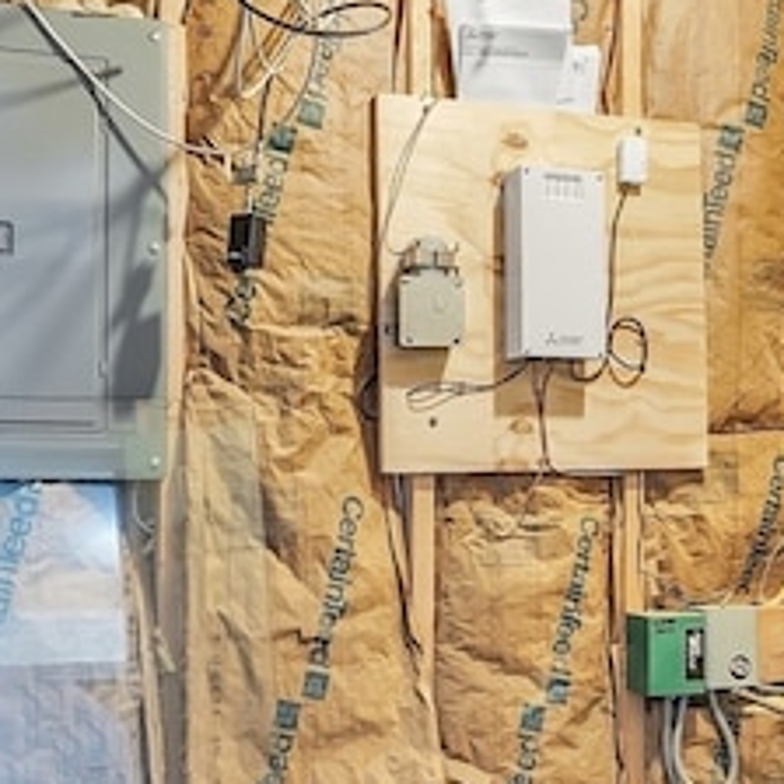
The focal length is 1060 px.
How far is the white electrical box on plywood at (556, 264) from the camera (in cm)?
193.6
